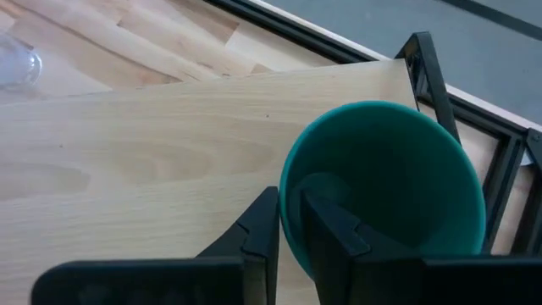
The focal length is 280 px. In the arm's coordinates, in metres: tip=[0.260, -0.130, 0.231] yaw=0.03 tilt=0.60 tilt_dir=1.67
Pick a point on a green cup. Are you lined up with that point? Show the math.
Green cup: at (375, 158)
Spot straight below the gripper: (289, 209)
Offset right in the picture ≈ 0.042 m
Offset up in the picture ≈ 0.023 m
Picture right, in the arm's axes = (cos(yaw), sin(yaw)) = (cos(0.03), sin(0.03)) = (1.000, 0.030)
Picture up, in the arm's axes = (-sin(yaw), cos(yaw)) = (-0.030, 1.000)
Move = offset right × picture right + offset up × picture up = 0.042 × (1.000, 0.030) + 0.023 × (-0.030, 1.000) = (0.041, 0.024) m
New position = tip + move = (0.260, -0.130) + (0.041, 0.024) = (0.301, -0.106) m
Length of the move = √(0.041² + 0.024²) = 0.048 m
Lined up (within 0.02 m)? 0.048 ≥ 0.02, so no
